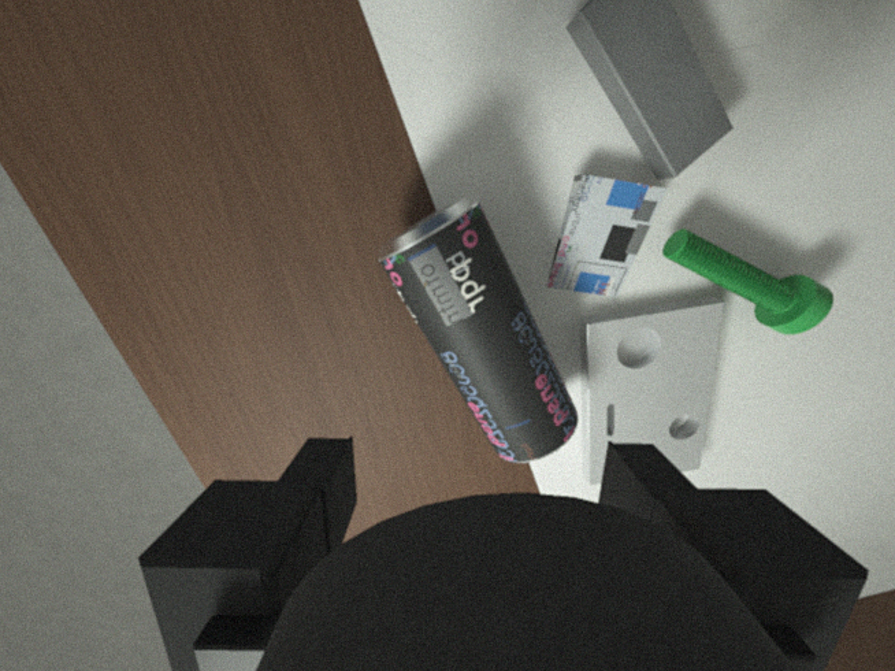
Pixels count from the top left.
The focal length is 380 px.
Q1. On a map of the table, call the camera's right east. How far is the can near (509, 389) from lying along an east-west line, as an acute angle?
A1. 61°

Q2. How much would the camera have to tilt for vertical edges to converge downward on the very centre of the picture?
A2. 20°

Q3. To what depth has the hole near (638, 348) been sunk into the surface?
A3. 8 mm

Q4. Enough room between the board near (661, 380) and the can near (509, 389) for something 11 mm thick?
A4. yes

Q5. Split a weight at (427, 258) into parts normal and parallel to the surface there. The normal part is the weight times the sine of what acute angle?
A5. 82°

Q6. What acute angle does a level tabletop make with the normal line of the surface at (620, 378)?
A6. 90°

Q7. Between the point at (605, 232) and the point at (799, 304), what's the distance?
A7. 109 mm

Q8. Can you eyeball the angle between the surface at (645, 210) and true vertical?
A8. 78°

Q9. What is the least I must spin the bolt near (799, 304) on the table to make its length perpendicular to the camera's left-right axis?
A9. 61°

